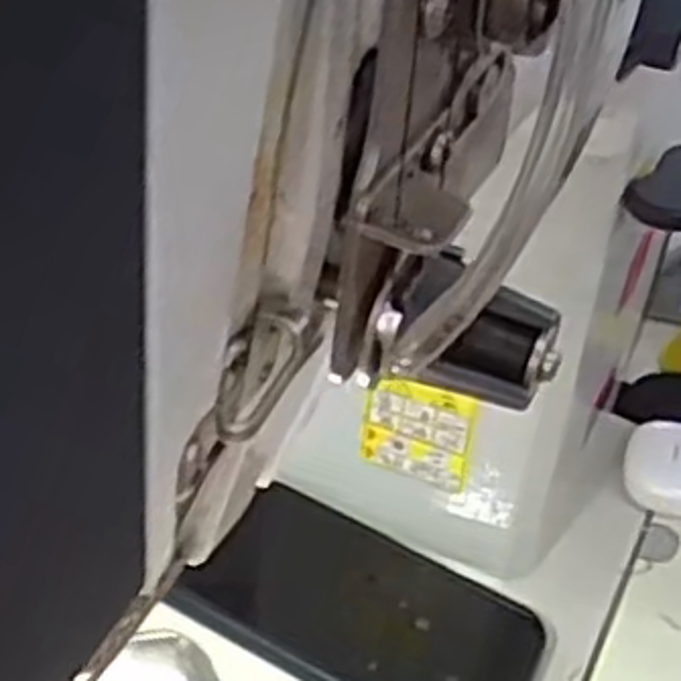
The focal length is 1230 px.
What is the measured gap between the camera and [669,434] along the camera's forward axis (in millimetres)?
624

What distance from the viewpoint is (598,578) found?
0.567 m

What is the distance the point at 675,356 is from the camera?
716 millimetres

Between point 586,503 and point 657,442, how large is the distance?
0.159ft

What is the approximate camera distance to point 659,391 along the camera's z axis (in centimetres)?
67.4

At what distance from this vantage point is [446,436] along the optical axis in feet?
1.736

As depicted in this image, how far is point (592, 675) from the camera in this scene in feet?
1.726

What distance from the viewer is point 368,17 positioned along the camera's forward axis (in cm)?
17.4

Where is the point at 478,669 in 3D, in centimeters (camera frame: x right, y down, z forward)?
(5.7, 13.5, 51.3)

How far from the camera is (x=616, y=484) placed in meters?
0.622

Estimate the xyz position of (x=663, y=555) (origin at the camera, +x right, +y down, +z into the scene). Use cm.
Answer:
(15.1, 10.1, 58.4)

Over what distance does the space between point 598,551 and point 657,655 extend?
0.061 meters

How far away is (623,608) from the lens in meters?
0.557

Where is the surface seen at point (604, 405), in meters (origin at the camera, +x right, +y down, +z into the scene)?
(0.142, 0.035, 0.664)
